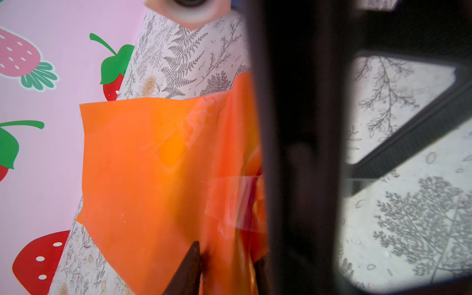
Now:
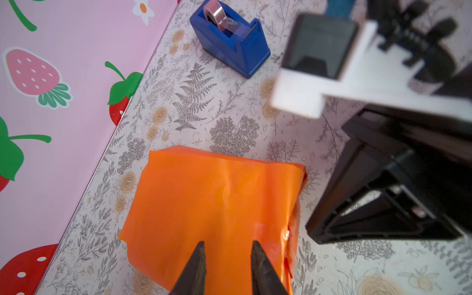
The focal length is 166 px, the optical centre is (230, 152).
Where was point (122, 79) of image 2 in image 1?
[112, 54]
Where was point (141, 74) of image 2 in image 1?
[133, 46]
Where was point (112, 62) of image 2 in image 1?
[98, 34]
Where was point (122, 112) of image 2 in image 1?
[117, 92]
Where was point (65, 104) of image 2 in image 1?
[52, 85]
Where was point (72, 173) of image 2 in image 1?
[73, 159]
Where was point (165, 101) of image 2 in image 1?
[154, 69]
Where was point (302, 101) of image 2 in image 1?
moved
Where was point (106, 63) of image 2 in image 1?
[91, 35]
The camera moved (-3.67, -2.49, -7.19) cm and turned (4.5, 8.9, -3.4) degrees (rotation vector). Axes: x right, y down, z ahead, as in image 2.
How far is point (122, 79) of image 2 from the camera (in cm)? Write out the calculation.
Same point in image 1: (112, 54)
Lens distortion: small, but non-square pixels can throw off triangulation
Depth by eye ≈ 41.1 cm
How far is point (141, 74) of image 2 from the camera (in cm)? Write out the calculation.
Same point in image 1: (133, 46)
Lens distortion: small, but non-square pixels can throw off triangulation
Depth by eye ≈ 44.5 cm
